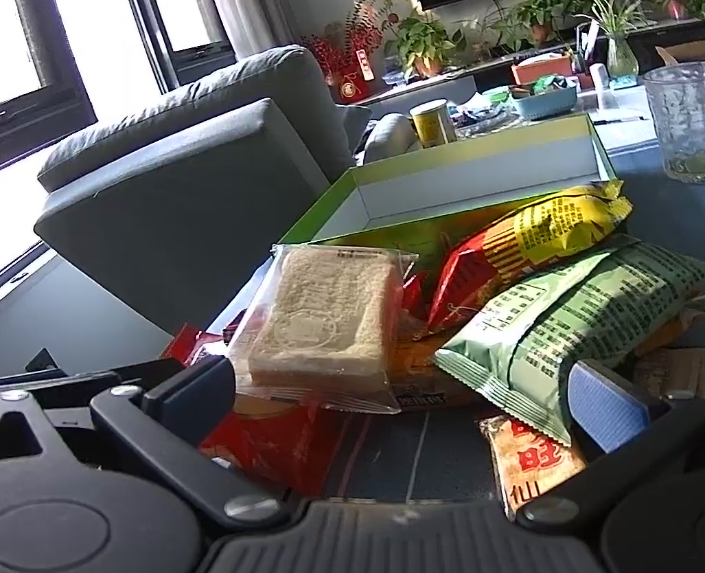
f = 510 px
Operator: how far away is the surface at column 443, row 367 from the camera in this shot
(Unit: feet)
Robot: 0.8
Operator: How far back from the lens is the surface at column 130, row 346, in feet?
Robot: 4.3
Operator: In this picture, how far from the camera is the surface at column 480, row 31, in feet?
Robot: 7.2
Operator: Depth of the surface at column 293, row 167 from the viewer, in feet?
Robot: 2.2
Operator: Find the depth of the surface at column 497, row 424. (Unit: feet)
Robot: 0.7
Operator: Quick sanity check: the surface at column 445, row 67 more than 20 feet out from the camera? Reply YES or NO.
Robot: NO
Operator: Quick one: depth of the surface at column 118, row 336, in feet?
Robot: 4.2
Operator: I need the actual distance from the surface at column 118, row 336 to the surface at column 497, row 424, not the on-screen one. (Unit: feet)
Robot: 4.2
